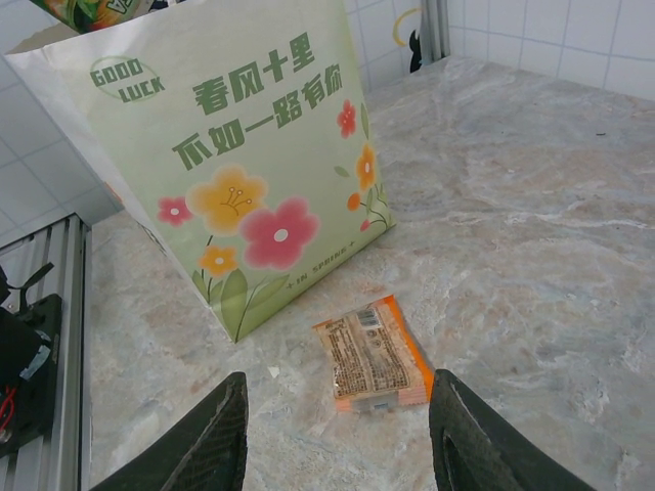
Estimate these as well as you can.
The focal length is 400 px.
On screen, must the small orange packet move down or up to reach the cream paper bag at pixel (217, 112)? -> up
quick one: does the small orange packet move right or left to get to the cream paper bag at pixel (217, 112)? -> left
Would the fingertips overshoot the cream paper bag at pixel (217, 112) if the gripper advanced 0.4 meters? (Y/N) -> Y
